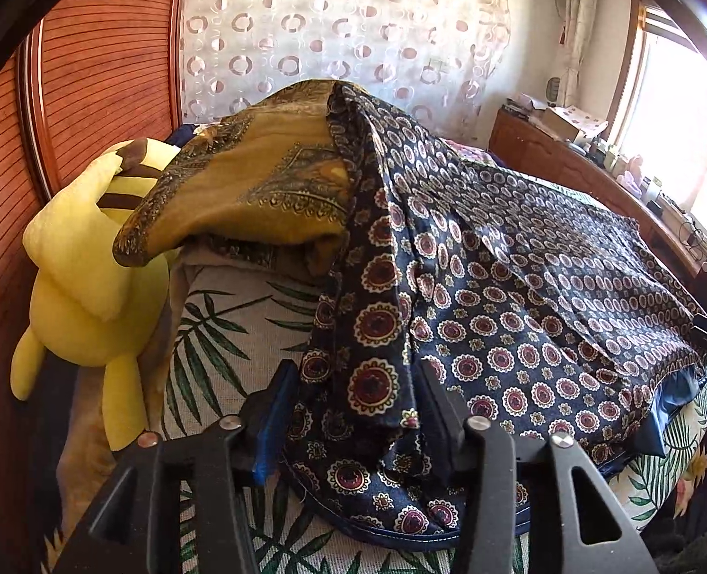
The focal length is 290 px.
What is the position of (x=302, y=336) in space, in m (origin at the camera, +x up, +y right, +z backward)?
(-0.024, -0.025, -0.139)

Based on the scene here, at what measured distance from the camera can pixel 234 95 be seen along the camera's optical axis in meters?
1.453

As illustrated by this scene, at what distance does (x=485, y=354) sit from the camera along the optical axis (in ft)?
0.452

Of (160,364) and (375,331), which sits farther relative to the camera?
(160,364)

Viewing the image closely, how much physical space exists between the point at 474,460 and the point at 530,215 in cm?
27.2

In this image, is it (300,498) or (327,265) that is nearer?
(300,498)

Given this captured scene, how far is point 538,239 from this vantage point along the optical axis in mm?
224

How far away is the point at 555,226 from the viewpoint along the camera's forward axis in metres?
0.254

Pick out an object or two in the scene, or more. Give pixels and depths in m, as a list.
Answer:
- bed (229, 337): 0.133 m
- navy patterned cloth (505, 281): 0.175 m

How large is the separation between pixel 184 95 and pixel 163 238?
198.9cm

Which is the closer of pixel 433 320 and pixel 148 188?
pixel 433 320

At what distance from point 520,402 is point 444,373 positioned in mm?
45

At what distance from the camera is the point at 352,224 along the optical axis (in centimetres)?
12.3

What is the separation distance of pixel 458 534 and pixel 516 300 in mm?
142

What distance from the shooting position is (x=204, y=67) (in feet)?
4.126

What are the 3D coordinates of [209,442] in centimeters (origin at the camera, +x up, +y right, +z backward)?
(-4.2, -3.9, -6.4)

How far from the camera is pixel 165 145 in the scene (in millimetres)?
364

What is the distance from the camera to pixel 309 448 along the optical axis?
0.091m
